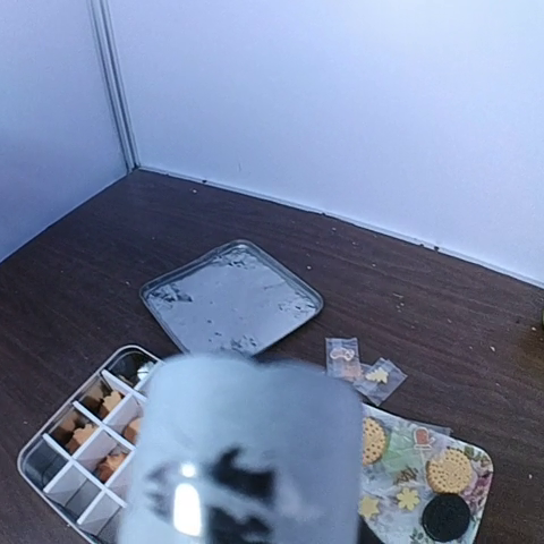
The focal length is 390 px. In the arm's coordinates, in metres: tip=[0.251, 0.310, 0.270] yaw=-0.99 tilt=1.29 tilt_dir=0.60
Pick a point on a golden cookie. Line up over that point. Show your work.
Golden cookie: pixel (448, 470)
Going straight down, the gripper lands: below the image
Error right in the image: about 0.173 m
Error up in the image: about 0.067 m
Image right, in the arm's axes = (cos(yaw), sin(yaw)) = (cos(-0.99), sin(-0.99)) = (0.549, -0.836)
Image up, in the arm's axes = (-sin(yaw), cos(yaw)) = (0.836, 0.549)
Move = error right * image right + error up * image up = 0.173 * (0.549, -0.836) + 0.067 * (0.836, 0.549) = (0.151, -0.108) m
New position = tip + move = (0.251, 0.310) + (0.151, -0.108) = (0.402, 0.202) m
Length of the move = sqrt(0.151^2 + (-0.108)^2) = 0.186 m
Lined up already (within 0.02 m)? 0.186 >= 0.02, so no
